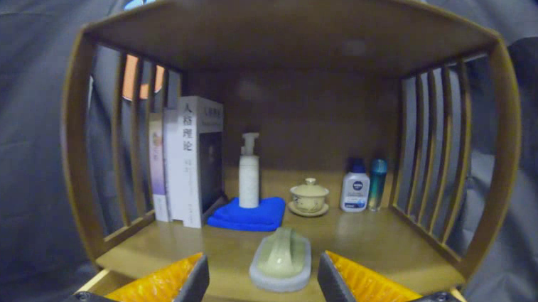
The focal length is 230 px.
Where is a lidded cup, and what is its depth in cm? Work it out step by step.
Pixel: (309, 196)
Endpoints: (291, 196), (328, 198)
Size in pixels = sqrt((328 - 291)^2 + (198 - 196)^2) = 37 px
Physical size: about 7.6 cm
Depth = focal length * physical size / size in pixels = 230 * 7.6 / 37 = 47.2 cm
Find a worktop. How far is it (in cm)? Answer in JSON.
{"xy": [376, 249], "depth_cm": 31.8}
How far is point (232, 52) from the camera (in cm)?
37.1
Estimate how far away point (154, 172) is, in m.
0.389
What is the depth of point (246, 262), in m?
0.294
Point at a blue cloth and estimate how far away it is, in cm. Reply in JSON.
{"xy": [248, 214], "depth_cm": 42.8}
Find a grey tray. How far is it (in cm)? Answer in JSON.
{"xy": [281, 260], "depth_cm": 24.0}
